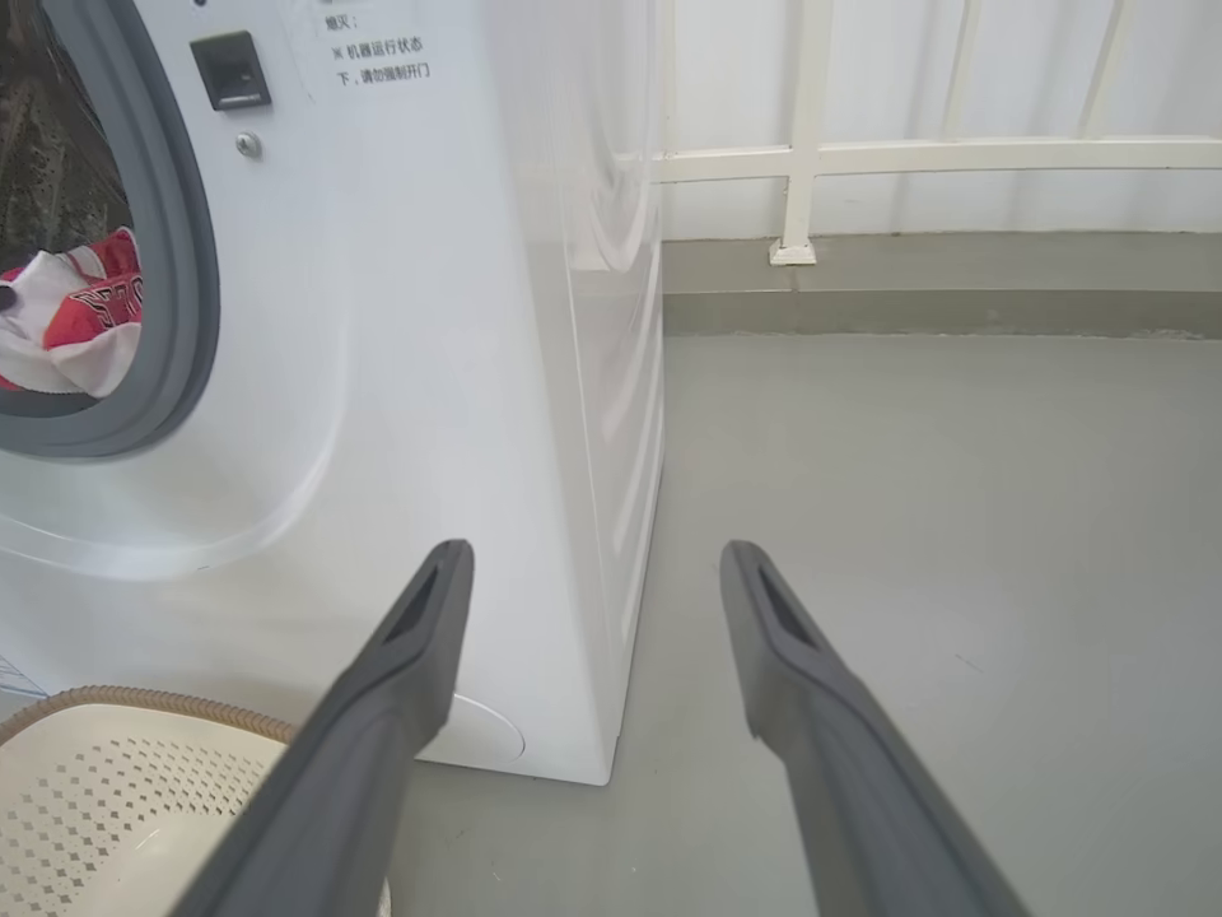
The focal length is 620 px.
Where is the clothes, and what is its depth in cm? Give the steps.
Pixel: (82, 317)
Endpoints: (22, 266), (58, 393)
Apparent span = √((58 - 22)² + (393 - 266)²) = 132 px
Real span ≈ 7.2 cm
Distance = focal length · real span / apparent span = 620 · 7.2 / 132 = 33.8 cm
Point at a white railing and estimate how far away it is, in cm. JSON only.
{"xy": [909, 156], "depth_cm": 93.4}
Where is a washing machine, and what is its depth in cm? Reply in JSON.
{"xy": [425, 317], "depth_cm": 22.6}
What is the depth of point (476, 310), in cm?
22.1
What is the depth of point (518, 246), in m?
0.205
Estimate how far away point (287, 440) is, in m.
0.301
